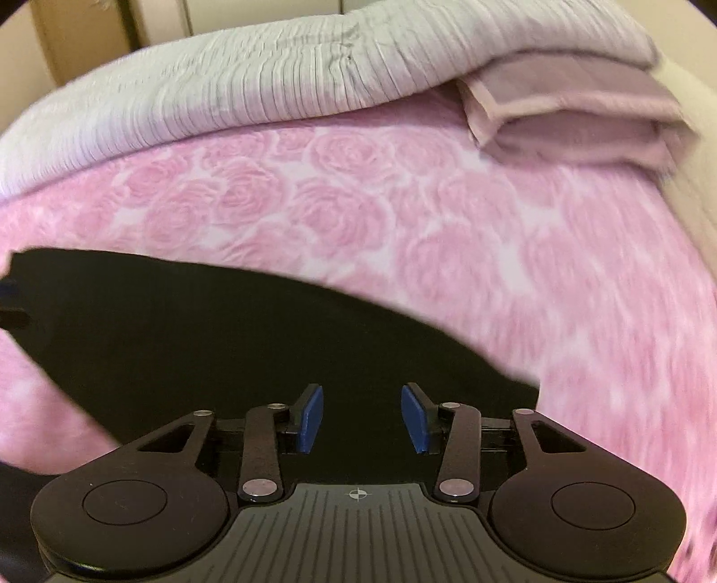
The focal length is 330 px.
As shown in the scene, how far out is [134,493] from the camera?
0.154ft

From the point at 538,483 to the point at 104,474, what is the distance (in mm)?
89

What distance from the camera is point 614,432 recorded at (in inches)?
8.76

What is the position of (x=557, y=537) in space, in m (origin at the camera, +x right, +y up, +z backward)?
(0.035, -0.039, -0.040)

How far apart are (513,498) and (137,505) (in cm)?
6.9

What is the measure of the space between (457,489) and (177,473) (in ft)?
0.18

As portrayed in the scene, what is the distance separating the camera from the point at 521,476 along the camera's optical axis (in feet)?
0.18

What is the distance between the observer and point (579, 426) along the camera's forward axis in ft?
0.75

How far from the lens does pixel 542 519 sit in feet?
0.14

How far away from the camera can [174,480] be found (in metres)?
0.05

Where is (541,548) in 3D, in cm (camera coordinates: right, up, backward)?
(3.1, -3.9, -3.9)

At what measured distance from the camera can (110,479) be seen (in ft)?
0.16

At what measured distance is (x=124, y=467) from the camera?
2.11 inches

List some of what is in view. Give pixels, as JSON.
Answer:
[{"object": "folded mauve cloth", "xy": [574, 121]}, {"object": "grey ribbed blanket", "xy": [269, 81]}]
